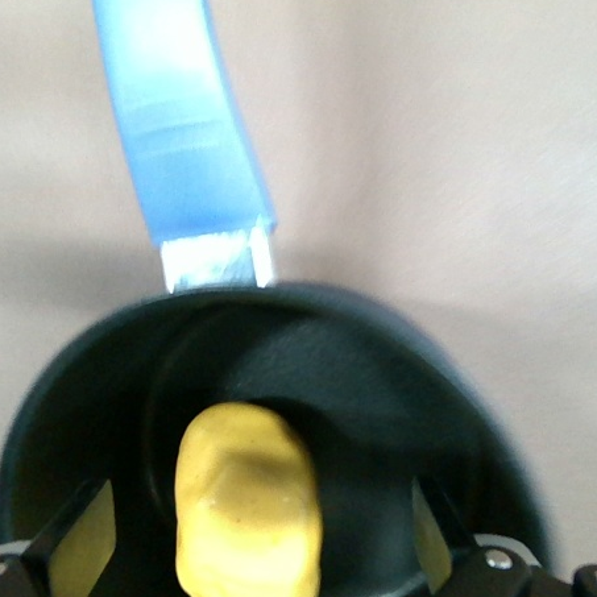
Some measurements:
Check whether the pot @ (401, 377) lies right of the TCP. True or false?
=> True
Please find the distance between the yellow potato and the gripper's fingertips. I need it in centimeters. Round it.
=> 2 cm
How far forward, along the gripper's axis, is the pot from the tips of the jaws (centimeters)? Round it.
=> 5 cm
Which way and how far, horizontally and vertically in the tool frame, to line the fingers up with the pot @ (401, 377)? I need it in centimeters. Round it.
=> Right: 5 cm, then up: 2 cm
